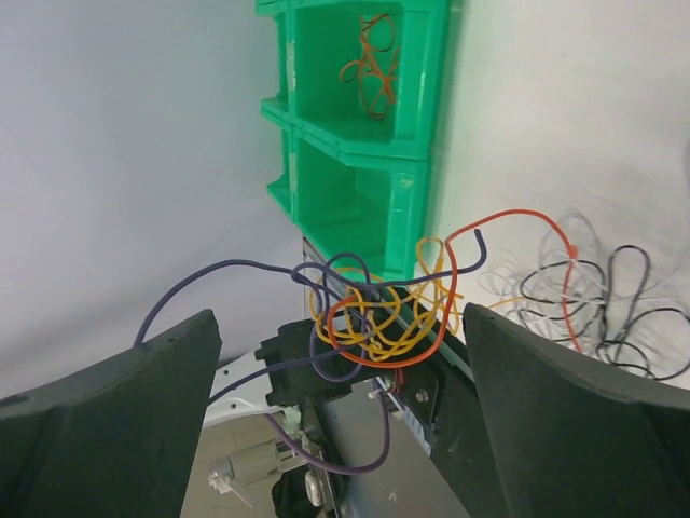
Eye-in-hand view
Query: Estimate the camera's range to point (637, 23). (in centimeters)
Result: 20.3
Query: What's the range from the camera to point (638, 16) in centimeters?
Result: 20.2
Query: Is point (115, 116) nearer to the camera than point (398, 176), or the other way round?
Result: point (398, 176)
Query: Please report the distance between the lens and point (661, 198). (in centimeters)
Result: 20.6
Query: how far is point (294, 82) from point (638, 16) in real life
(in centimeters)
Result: 30.8
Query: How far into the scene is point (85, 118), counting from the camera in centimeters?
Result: 53.2
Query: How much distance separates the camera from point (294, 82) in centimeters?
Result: 43.1
